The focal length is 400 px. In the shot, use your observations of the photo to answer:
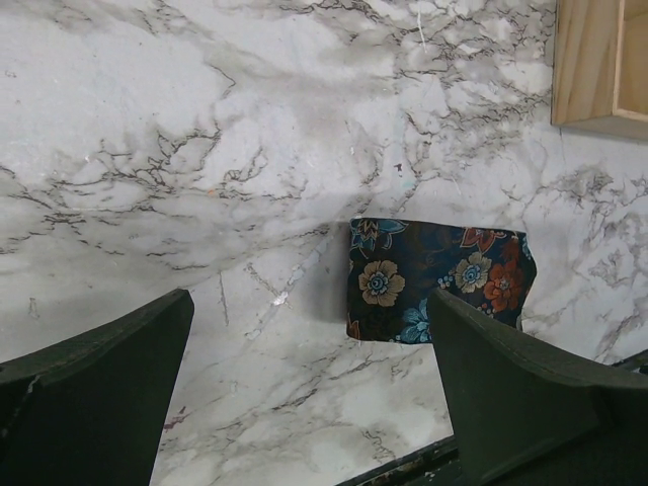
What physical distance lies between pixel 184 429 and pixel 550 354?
19.0 centimetres

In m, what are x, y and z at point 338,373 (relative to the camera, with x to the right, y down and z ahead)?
(0.007, 0.081, 0.256)

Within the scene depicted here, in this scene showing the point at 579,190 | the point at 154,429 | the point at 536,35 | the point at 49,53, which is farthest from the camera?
the point at 579,190

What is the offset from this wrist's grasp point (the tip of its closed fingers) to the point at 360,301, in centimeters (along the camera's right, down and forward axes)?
(2.5, 1.0, 6.7)

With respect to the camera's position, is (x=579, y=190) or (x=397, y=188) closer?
(x=397, y=188)

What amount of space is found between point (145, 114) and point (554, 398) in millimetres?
193

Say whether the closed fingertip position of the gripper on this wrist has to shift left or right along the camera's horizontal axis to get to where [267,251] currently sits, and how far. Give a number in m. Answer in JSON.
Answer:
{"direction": "left", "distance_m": 0.027}

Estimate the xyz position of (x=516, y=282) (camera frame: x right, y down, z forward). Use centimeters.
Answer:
(11.2, 2.1, 23.3)

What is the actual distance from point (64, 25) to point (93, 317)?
0.127 m

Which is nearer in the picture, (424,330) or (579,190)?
(424,330)

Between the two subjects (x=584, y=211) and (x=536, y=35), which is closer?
(x=536, y=35)

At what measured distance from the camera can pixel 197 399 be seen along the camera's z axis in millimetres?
210

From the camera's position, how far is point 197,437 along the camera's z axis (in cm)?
21.2

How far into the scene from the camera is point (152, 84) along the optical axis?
18.5 centimetres

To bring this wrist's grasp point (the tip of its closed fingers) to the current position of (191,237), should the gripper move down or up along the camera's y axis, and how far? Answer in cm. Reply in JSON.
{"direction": "up", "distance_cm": 2.4}

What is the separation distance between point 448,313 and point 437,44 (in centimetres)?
22.2

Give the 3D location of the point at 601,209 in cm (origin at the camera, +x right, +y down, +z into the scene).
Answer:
(28.4, -4.0, 40.6)

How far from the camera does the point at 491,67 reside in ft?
0.993

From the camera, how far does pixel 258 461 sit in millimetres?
232

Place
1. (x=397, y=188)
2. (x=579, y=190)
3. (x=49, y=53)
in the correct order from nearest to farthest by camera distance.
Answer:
1. (x=49, y=53)
2. (x=397, y=188)
3. (x=579, y=190)

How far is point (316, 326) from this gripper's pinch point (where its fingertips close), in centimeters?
9.9

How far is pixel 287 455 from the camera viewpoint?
9.52 inches

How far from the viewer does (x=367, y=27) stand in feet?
0.795

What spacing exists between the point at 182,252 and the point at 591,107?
0.332 metres

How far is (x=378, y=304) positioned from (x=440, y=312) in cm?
7.6

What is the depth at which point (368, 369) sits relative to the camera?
26.8 cm

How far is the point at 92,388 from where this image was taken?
0.284 feet
